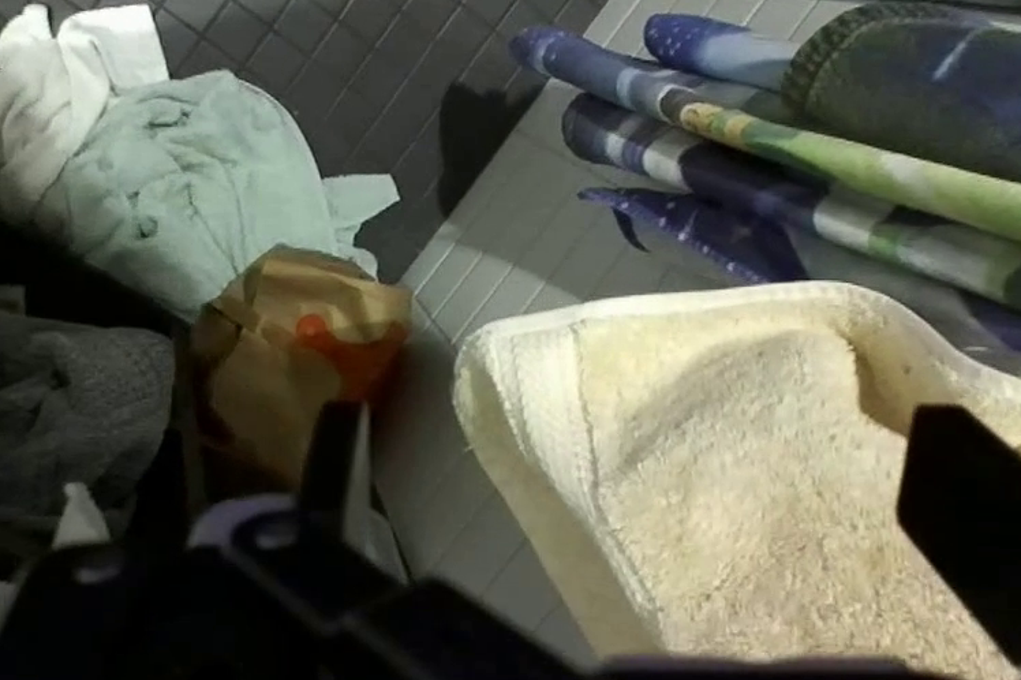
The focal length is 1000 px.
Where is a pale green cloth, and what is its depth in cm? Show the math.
Location: (189, 187)
Opposite edges: (161, 303), (289, 115)
Size in pixels = sqrt((289 - 161)**2 + (303 - 115)**2) = 227 px
Actual size ~ 24.4 cm
Depth = focal length * actual size / size in pixels = 1000 * 24.4 / 227 = 107.5 cm
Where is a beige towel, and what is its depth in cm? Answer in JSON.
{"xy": [687, 419], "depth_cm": 33.8}
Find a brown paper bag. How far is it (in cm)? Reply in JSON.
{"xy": [305, 327], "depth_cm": 89.8}
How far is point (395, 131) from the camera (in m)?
1.149
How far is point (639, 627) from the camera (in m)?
0.343
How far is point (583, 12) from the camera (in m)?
1.162
